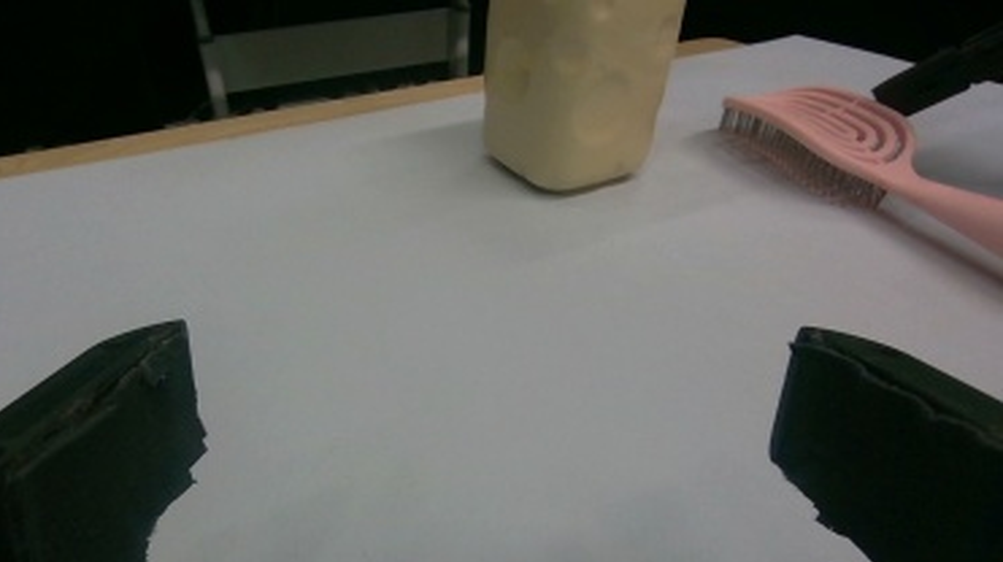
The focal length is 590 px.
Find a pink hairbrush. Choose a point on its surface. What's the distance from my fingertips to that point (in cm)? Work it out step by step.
Where the fingertips would meet: at (479, 363), depth ≈ 11.4 cm
Pink hairbrush: at (836, 141), depth ≈ 32.7 cm
Ahead = object depth − fingertip depth = 32.7 − 11.4 = 21.3 cm
Right of the fingertips ≈ 21.9 cm
Down from the fingertips ≈ -11.0 cm
Distance = √(ahead² + right² + down²) = √(21.3² + 21.9² + (-11.0)²) = 32.5 cm
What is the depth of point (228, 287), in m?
0.272
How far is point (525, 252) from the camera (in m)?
0.295
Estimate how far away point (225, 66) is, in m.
1.597
